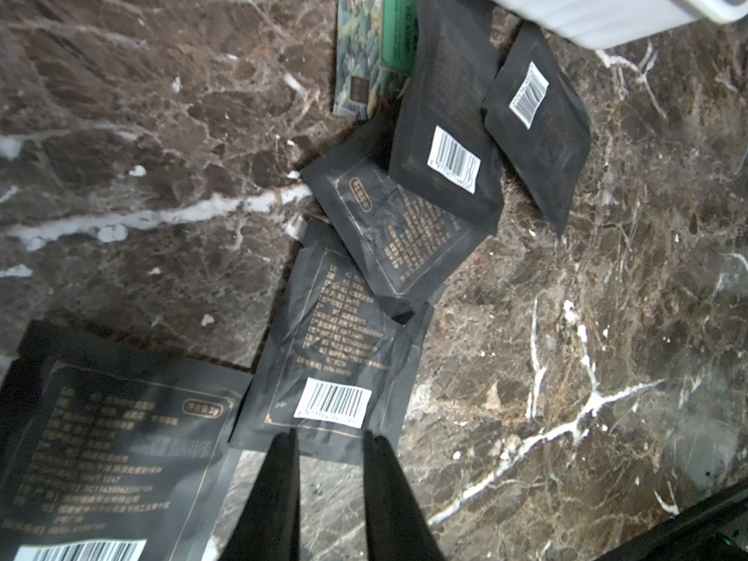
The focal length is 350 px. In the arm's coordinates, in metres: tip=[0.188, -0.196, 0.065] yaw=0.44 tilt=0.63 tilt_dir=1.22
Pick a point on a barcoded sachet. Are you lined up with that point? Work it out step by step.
Barcoded sachet: pixel (336, 361)
Spot straight below the gripper: (283, 384)
Gap right in the image ≈ 0.024 m
Gap up in the image ≈ 0.004 m
Image right, in the arm's axes = (cos(yaw), sin(yaw)) = (cos(0.44), sin(0.44)) = (0.905, 0.426)
Image up, in the arm's axes = (-sin(yaw), cos(yaw)) = (-0.426, 0.905)
Move = gap right * image right + gap up * image up = 0.024 * (0.905, 0.426) + 0.004 * (-0.426, 0.905) = (0.020, 0.014) m
Target = tip + move = (0.188, -0.196) + (0.020, 0.014) = (0.208, -0.182) m
Distance to move = sqrt(0.020^2 + 0.014^2) = 0.024 m
Lined up (within 0.02 m)? 0.024 >= 0.02, so no
